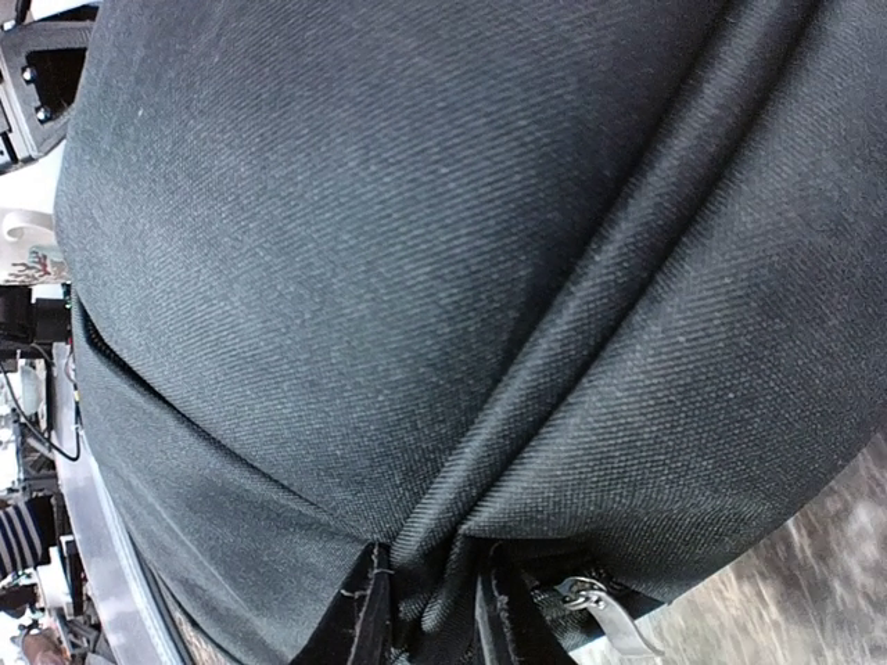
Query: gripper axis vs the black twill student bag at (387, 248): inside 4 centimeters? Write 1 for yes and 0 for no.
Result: 0
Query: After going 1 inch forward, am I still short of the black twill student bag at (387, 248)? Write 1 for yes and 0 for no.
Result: 0
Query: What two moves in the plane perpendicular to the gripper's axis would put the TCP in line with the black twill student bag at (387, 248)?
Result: 0.7 centimeters left, 6.7 centimeters up
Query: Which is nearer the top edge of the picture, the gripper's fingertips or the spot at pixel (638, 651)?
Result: the gripper's fingertips
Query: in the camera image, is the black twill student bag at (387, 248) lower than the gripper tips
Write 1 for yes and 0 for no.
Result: 0
